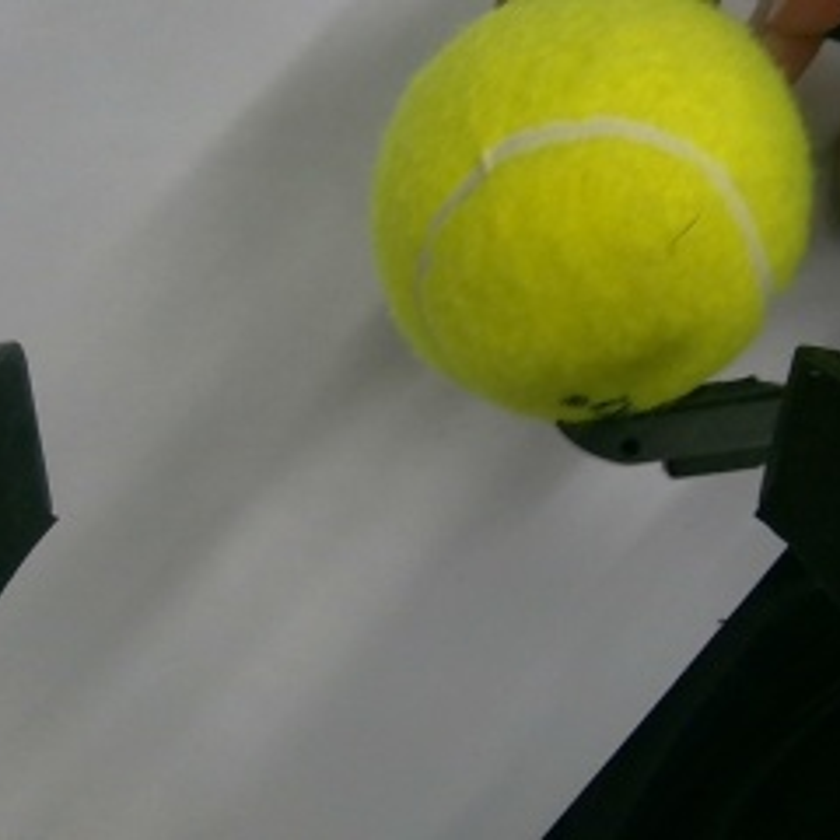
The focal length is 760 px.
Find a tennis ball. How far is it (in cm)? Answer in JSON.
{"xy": [589, 190], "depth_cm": 9.5}
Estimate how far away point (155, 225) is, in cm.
17.4
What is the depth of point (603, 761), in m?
0.21
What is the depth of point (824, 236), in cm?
20.8
